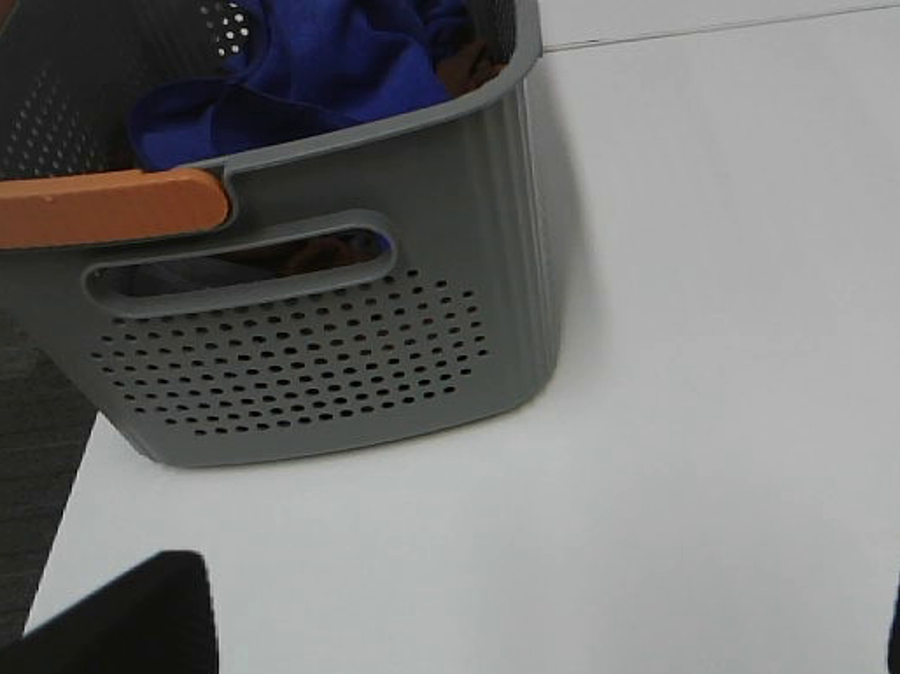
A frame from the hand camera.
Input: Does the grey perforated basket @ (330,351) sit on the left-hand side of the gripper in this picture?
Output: yes
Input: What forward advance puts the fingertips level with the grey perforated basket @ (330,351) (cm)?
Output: 26.7
